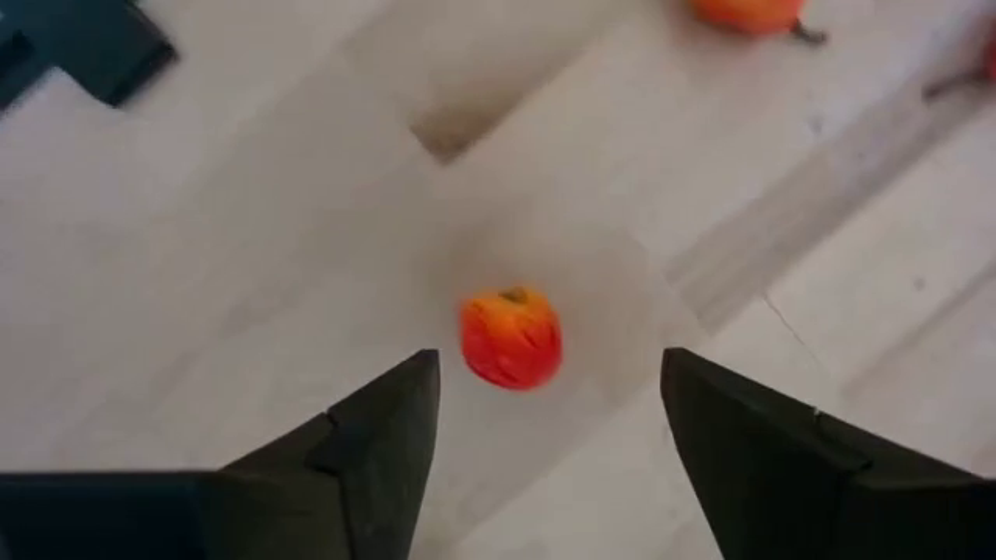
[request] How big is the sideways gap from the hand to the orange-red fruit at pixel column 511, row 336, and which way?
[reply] left 0.8 centimetres
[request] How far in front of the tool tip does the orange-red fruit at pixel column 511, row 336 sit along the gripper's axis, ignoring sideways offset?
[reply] 2.4 centimetres
